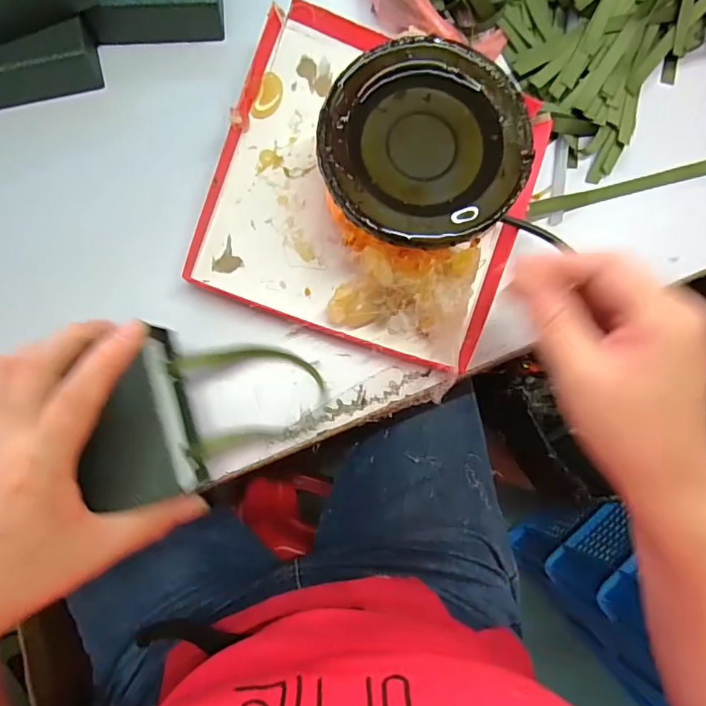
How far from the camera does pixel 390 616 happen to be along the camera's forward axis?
363 mm

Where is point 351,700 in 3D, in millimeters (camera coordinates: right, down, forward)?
(-2, 161, 234)

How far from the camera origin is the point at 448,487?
1.617 ft

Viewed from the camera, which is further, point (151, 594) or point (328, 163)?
point (151, 594)

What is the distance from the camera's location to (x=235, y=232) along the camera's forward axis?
1.084 ft

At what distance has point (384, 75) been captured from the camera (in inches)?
10.94

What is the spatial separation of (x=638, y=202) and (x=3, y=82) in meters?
0.45

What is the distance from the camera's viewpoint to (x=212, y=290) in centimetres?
32.7

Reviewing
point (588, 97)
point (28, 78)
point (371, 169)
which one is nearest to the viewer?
point (371, 169)

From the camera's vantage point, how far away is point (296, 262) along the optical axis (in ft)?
1.10

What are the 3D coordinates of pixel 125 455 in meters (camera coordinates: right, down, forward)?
(-0.118, 0.052, 0.245)

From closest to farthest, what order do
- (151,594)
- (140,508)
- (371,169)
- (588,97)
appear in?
(140,508)
(371,169)
(588,97)
(151,594)

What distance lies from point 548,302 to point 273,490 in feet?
1.90

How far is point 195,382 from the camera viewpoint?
284 millimetres

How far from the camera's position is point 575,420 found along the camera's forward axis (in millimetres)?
257

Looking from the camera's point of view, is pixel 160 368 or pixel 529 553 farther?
pixel 529 553

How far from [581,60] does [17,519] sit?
0.46 meters

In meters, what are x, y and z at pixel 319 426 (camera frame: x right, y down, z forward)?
(-0.025, 0.048, 0.330)

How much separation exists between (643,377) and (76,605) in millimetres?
502

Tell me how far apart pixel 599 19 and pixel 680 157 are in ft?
0.38

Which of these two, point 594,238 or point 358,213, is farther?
point 594,238

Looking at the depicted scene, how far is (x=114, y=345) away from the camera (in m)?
0.22

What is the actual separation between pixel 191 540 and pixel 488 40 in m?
0.50
